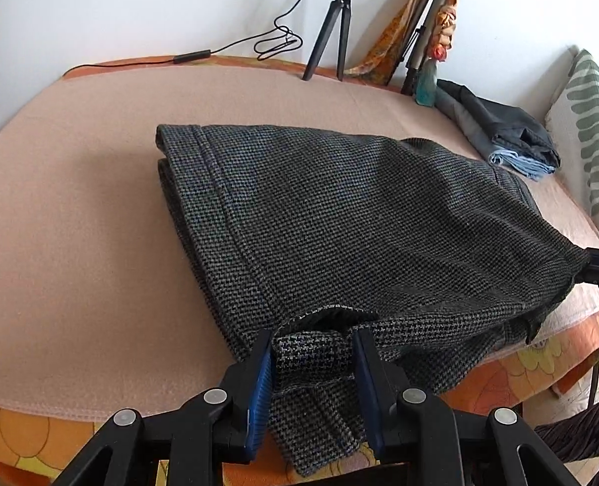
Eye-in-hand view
> Who's closer to the camera, the spot at pixel (x=475, y=460) or the pink blanket at (x=72, y=238)?
The spot at pixel (x=475, y=460).
> Say whether the spot at pixel (x=367, y=270) is located less than 5.5 in from the camera that shot this. True or false?
False.
> Need to know if the spot at pixel (x=341, y=31) is further from the camera than the spot at pixel (x=184, y=300). True or false?
True.
> The spot at pixel (x=231, y=329) to the spot at pixel (x=98, y=390), how far (inches)? No need to be exact.
3 in.
> What depth does the camera see the orange cloth at (x=447, y=18) at (inches)? No need to be exact.
15 in.
